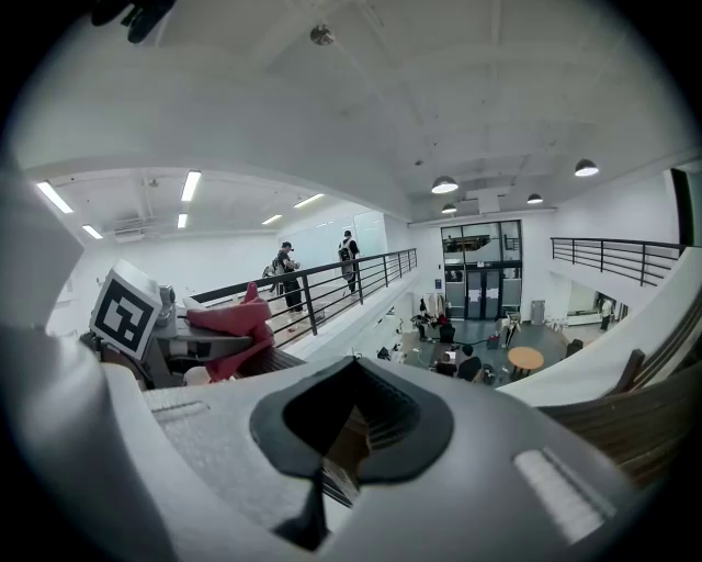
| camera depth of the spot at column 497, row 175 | 4.04 meters. |
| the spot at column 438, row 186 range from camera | 2.69 meters. |
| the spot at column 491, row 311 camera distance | 6.17 meters. |
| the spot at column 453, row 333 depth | 4.59 meters. |
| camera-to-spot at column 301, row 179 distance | 1.83 meters. |
